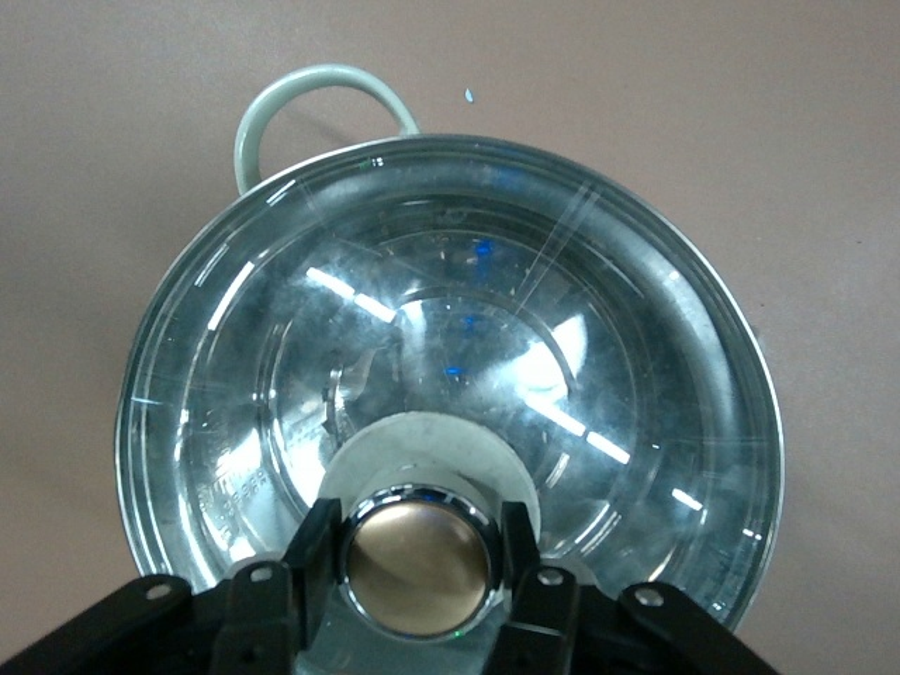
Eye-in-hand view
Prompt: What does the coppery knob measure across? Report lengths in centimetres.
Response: Close to 3.8 centimeters.

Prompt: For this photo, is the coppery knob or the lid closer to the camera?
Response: The coppery knob, by the look of it.

